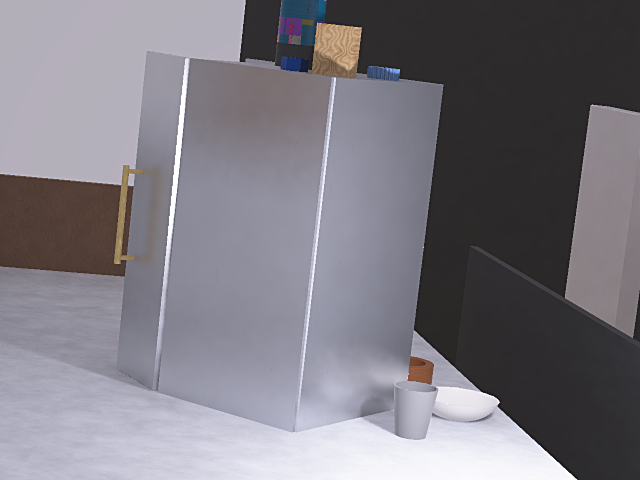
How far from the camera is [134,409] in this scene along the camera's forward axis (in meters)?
2.545

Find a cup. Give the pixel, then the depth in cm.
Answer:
(413, 408), 253.8 cm

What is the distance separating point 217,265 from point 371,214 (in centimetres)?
26.2

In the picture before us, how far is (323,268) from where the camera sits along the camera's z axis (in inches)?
98.40

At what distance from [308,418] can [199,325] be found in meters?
0.242

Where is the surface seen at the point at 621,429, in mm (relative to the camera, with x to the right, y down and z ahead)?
(536, 337, 2843)

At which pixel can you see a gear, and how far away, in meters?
[383, 73], 2.607 meters

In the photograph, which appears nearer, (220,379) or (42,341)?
(220,379)

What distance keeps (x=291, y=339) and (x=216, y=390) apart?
179 millimetres

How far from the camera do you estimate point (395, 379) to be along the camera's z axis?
2.729 metres

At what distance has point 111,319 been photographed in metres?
3.240

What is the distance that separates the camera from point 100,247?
3.741 m

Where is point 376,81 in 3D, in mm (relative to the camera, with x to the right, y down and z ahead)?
(89, -251, 2530)

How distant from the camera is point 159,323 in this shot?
265.9cm

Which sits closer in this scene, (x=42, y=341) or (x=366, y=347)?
(x=366, y=347)

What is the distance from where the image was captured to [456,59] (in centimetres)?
701.6

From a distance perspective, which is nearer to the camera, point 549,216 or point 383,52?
point 549,216

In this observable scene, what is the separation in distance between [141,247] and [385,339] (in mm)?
444

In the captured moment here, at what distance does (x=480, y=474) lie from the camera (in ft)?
7.849
